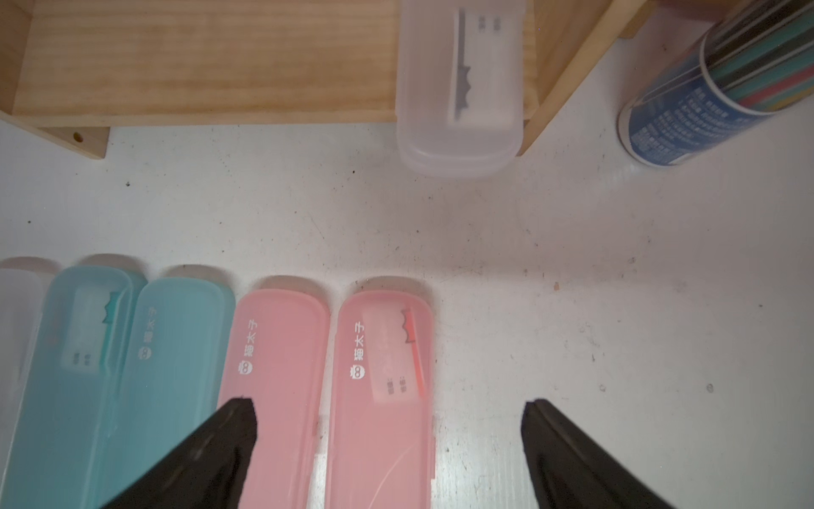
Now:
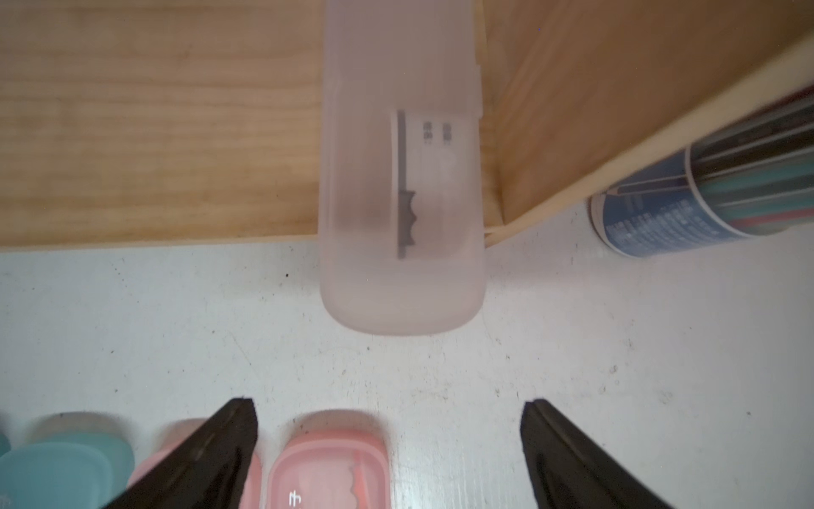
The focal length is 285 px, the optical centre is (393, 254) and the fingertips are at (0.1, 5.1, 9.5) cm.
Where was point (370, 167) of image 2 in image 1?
[436, 50]
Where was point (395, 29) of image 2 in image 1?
out of view
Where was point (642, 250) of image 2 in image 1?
[663, 154]
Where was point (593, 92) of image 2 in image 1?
out of view
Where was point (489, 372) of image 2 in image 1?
[519, 255]
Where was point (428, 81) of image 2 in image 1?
out of view
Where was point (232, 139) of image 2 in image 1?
[329, 40]
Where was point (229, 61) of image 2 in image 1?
out of view
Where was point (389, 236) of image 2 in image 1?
[449, 100]
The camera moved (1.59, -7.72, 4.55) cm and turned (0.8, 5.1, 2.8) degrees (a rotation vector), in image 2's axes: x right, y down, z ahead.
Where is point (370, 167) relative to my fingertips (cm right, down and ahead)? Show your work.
Same point in image 1: (436, 50)
Lens distortion: small, but non-square pixels can throw off triangulation
Depth by eye ≈ 13.2 cm
Right of the camera ≈ -1.1 cm
Down from the camera ≈ -3.7 cm
From the fingertips = (right, down, depth) - fingertips = (-1.1, -3.7, 13.2) - (0.1, 5.1, 9.5) = (-1.2, -8.8, 3.7) cm
Would the fingertips close on that exact spot? no
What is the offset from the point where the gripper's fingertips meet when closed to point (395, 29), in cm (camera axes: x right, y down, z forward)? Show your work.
Same point in image 1: out of view, so can't triangulate
Depth by eye ≈ 14.2 cm
Right of the camera ≈ 0.1 cm
Down from the camera ≈ -10.5 cm
From the fingertips = (right, down, depth) - fingertips = (0.1, -10.5, 14.2) - (0.1, 5.1, 9.5) = (0.0, -15.6, 4.7) cm
Would the fingertips close on that exact spot? no
